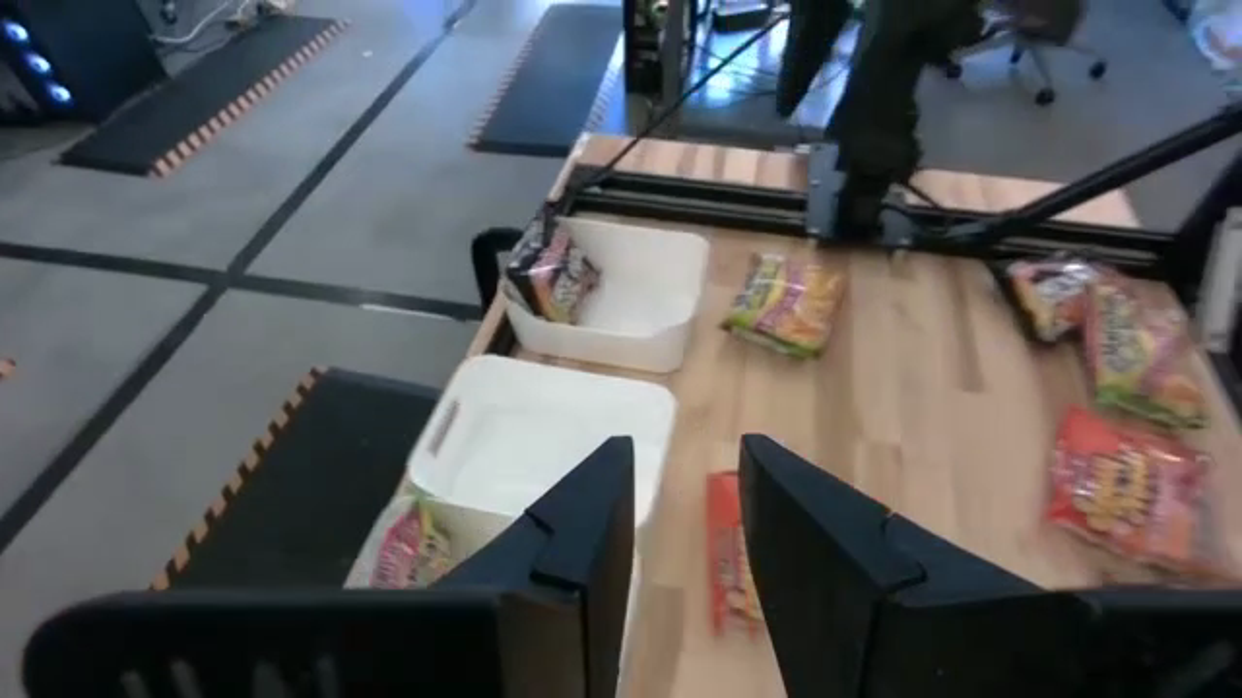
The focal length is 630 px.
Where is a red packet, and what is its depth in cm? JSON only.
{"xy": [734, 600], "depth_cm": 48.2}
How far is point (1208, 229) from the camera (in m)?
0.69
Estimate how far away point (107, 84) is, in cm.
269.3
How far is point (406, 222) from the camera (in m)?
2.26
